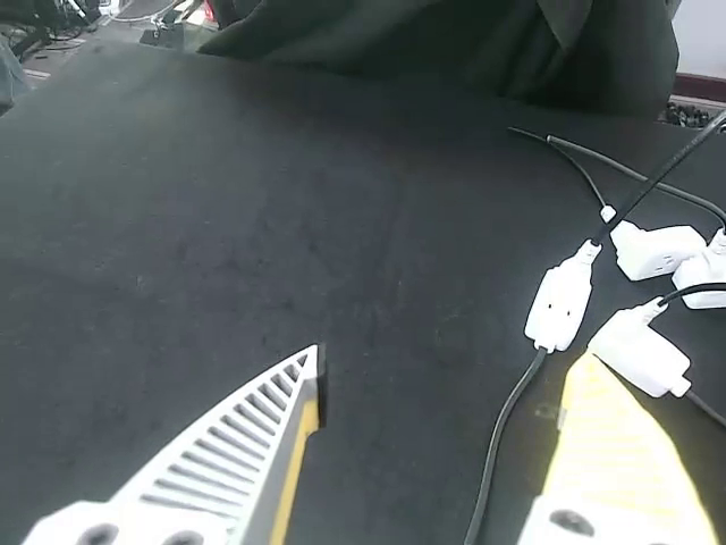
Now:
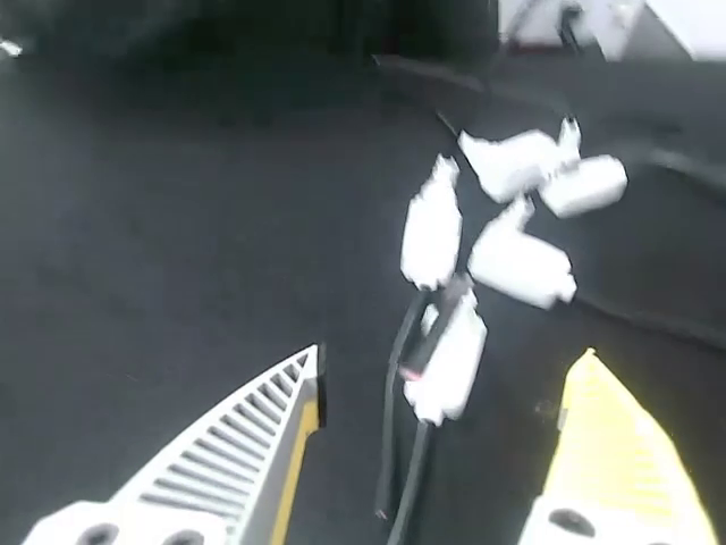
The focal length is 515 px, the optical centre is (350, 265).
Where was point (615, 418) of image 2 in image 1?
on the gripper
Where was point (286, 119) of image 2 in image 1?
[444, 154]
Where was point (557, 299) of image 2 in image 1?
[668, 390]
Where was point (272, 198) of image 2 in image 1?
[419, 229]
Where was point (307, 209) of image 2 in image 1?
[448, 247]
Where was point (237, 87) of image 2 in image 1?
[405, 113]
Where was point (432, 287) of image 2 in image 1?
[549, 350]
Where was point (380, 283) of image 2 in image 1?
[502, 334]
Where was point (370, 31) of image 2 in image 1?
[542, 83]
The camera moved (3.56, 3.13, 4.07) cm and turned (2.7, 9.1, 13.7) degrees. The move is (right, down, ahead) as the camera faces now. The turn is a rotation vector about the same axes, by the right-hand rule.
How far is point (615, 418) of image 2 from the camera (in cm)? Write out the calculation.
Match in image 1: it moves with the camera, so can't triangulate
Depth ≈ 10.0 cm
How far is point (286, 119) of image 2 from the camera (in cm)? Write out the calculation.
Match in image 1: (444, 154)
Lens distortion: small
With the camera's turn undone = (444, 154) rotated by (-2.7, -9.1, -13.7) degrees = (336, 171)
Disparity in y = 171 - 119 = 52 px
Pixels from centre = 171 - 265 = -94 px
Depth = (focal length · move down - pixels from centre · move ahead) / disparity = (515 · 3.13 - (-94) · 4.07) / 52 = (1611.95 - (-382.58)) / 52 = 1994.53 / 52 = 38.4 cm
